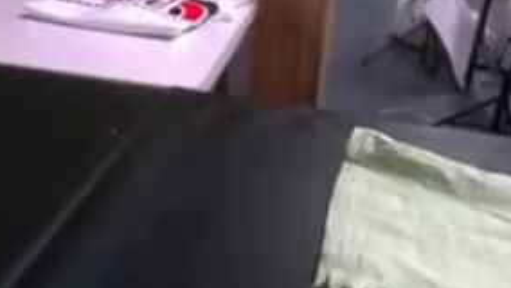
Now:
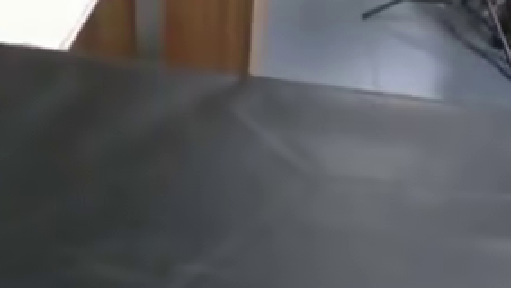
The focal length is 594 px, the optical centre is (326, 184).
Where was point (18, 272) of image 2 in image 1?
[204, 179]
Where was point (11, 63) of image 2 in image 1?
[183, 97]
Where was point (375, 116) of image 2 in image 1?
[402, 133]
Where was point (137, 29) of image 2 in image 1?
hidden
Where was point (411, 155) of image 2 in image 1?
[424, 151]
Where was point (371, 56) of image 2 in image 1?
hidden
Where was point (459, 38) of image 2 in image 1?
hidden
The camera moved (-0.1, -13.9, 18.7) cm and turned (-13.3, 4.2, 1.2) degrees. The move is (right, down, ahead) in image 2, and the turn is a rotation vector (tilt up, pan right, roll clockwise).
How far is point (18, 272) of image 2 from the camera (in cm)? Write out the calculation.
In image 1: (204, 179)
Lens distortion: small
With the camera's turn undone = (204, 179) rotated by (13.3, -4.2, -1.2) degrees = (152, 40)
Parallax in y = 40 − 272 = -232 px
Pixels from centre = 40 − 184 = -144 px
Depth = (focal length × move down − pixels from centre × move ahead) / parallax = (594 × (-13.9) − (-144) × 18.7) / (-232) = (-8256.6 − (-2692.8)) / (-232) = -5563.8 / (-232) = 24.0 cm
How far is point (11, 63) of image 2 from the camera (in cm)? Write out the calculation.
In image 1: (183, 97)
Lens distortion: small
With the camera's turn undone = (183, 97) rotated by (13.3, -4.2, -1.2) degrees = (121, -51)
Parallax in y = -51 − 63 = -114 px
Pixels from centre = -51 − 184 = -235 px
Depth = (focal length × move down − pixels from centre × move ahead) / parallax = (594 × (-13.9) − (-235) × 18.7) / (-114) = (-8256.6 − (-4394.5)) / (-114) = -3862.1 / (-114) = 33.9 cm
